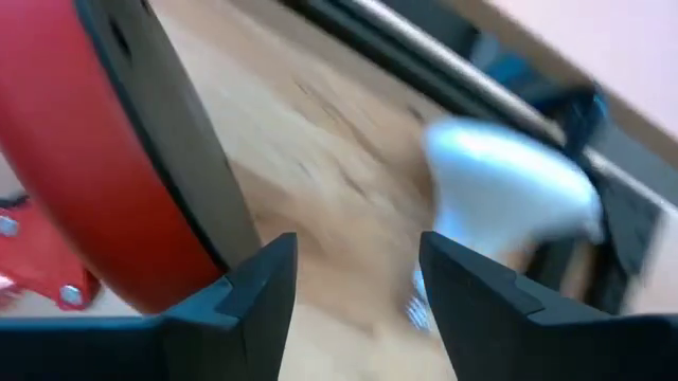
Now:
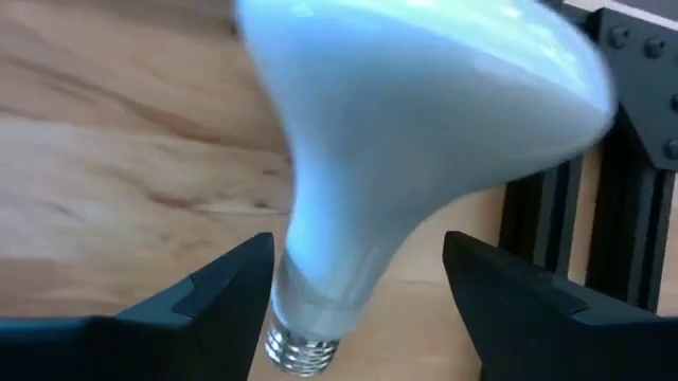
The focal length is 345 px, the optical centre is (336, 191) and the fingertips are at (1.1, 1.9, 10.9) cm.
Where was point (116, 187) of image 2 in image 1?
[332, 167]
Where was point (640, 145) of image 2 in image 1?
[615, 252]
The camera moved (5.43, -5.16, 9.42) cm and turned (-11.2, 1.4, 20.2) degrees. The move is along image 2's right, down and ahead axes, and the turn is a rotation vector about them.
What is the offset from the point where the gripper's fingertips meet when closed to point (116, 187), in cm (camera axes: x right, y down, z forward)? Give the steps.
Match in image 1: (332, 167)
Lens distortion: small
With the camera's turn undone = (332, 167) rotated by (11.2, -1.4, -20.2) degrees = (303, 103)
Parallax in x = 303 - 116 = 187 px
Pixels from centre = 303 - 336 = -33 px
Depth = (focal length * move right - pixels from centre * move ahead) / parallax = (345 * 5.43 - (-33) * 9.42) / 187 = (1873.35 - (-310.86)) / 187 = 2184.21 / 187 = 11.7 cm
Right of the camera = (x - centre x) * depth / focal length = (116 - 336) * 11.7 / 345 = -7.5 cm
Down from the camera = (y - centre y) * depth / focal length = (187 - 191) * 11.7 / 345 = -0.1 cm
From the fingertips = (right, down, depth) - fingertips = (-7.5, -0.1, 11.7) - (1.1, 1.9, 10.9) = (-8.6, -2.0, 0.8) cm
Would the fingertips close on that exact spot? no
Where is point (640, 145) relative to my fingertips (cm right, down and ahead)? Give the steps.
Match in image 1: (615, 252)
Lens distortion: small
With the camera's turn undone = (615, 252) rotated by (11.2, -1.4, -20.2) degrees = (597, 87)
Parallax in y = 87 - 145 = -58 px
Pixels from centre = 87 - 191 = -104 px
Depth = (focal length * move down - pixels from centre * move ahead) / parallax = (345 * (-5.16) - (-104) * 9.42) / (-58) = (-1780.2 - (-979.68)) / (-58) = -800.52 / (-58) = 13.8 cm
Right of the camera ≈ 12.3 cm
Down from the camera ≈ -1.9 cm
From the fingertips = (right, down, depth) - fingertips = (12.3, -1.9, 13.8) - (1.1, 1.9, 10.9) = (11.2, -3.8, 2.9) cm
Would the fingertips close on that exact spot? no
